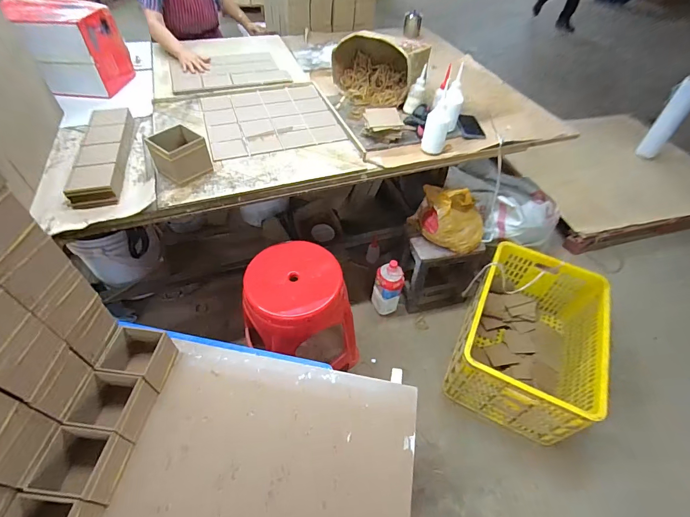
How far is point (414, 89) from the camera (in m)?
1.21
